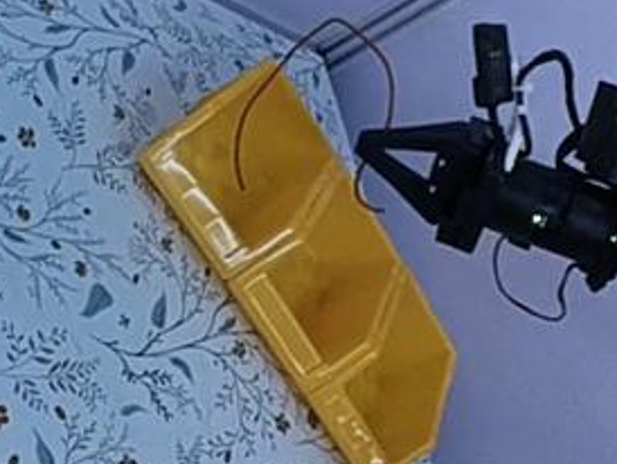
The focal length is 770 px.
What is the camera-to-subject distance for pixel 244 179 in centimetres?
70.2

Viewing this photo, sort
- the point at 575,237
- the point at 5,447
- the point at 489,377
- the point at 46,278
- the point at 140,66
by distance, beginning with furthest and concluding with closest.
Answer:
the point at 489,377
the point at 140,66
the point at 575,237
the point at 46,278
the point at 5,447

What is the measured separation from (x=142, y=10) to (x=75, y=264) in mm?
289

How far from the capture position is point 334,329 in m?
0.680

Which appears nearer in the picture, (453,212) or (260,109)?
(453,212)

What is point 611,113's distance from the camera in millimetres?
500

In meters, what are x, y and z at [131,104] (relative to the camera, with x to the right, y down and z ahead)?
(-0.146, -0.106, 0.619)

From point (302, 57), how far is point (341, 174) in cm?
28.2

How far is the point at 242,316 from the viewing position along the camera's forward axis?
0.640 m

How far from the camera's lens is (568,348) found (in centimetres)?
82.0

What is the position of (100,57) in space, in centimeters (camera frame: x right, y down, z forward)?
(-17.0, -14.4, 60.5)

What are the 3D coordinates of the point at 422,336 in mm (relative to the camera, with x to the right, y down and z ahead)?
(116, 105, 769)

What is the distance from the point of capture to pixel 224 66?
0.762m

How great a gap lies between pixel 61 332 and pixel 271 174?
0.960ft

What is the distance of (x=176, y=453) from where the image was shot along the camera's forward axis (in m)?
0.523

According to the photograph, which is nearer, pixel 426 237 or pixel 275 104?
pixel 275 104

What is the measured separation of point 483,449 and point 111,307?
51.9 cm

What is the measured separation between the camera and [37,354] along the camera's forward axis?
1.483 ft

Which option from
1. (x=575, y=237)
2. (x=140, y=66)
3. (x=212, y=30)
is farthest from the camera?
(x=212, y=30)

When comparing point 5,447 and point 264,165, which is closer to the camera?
point 5,447

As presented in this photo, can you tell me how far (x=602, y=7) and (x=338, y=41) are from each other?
1.147ft

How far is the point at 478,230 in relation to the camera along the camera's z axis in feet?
1.696

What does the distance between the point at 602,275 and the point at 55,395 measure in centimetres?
37.9
